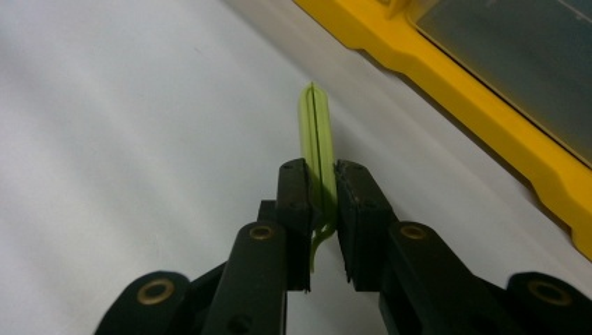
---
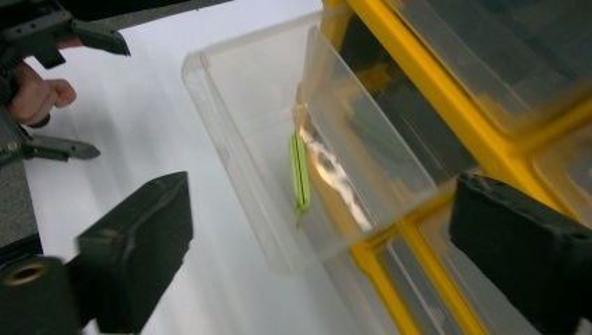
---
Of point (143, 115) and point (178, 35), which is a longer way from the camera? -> point (178, 35)
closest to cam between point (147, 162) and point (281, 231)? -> point (281, 231)
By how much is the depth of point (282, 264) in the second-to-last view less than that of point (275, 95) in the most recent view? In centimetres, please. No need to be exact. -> 16 cm
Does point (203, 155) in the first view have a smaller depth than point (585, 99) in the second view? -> no
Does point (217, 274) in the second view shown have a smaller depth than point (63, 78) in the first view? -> no
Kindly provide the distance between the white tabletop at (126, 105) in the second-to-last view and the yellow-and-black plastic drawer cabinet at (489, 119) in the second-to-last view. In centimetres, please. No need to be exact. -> about 17 cm
